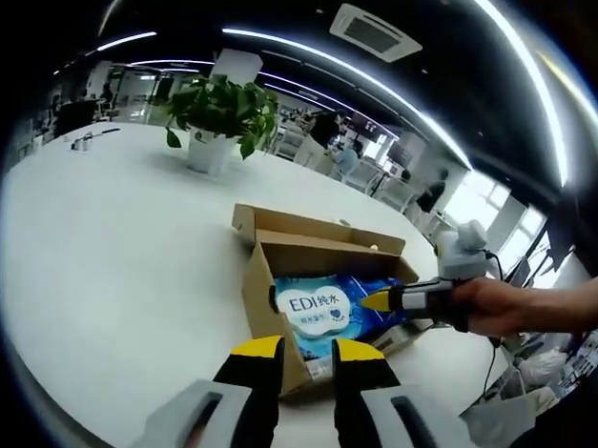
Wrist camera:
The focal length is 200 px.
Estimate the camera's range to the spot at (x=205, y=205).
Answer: 400 mm.
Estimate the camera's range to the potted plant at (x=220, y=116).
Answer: 413 mm.
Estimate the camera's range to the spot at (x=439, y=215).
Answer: 3568 mm.
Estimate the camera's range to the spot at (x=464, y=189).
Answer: 3532 mm.
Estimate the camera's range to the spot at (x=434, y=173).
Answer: 4437 mm.
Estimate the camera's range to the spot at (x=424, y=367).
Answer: 237 mm.
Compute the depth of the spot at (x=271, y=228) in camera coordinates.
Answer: 384 mm.
